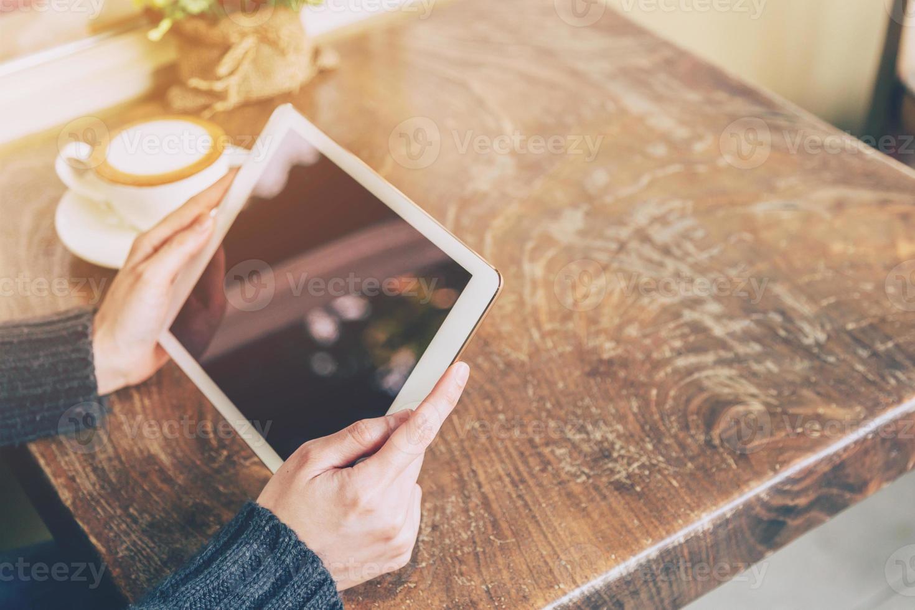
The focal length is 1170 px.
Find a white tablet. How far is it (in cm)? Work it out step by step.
Pixel: (321, 294)
Edges: (241, 437), (384, 182)
Apparent size = √((384 - 241)² + (437 - 182)²) = 292 px
True size ≈ 16.8 cm
Distance = focal length · true size / apparent size = 1170 · 16.8 / 292 = 67.3 cm
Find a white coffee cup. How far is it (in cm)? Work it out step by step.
Pixel: (149, 167)
Edges: (63, 181), (243, 150)
Apparent size = √((243 - 63)² + (181 - 150)²) = 183 px
True size ≈ 12.5 cm
Distance = focal length · true size / apparent size = 1170 · 12.5 / 183 = 79.9 cm
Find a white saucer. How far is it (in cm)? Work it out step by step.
Pixel: (93, 231)
Edges: (58, 204), (126, 257)
Apparent size = √((126 - 58)² + (257 - 204)²) = 86 px
True size ≈ 6.1 cm
Distance = focal length · true size / apparent size = 1170 · 6.1 / 86 = 83.0 cm
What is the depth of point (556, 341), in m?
0.749
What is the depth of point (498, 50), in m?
1.035
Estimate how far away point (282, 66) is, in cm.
95.6
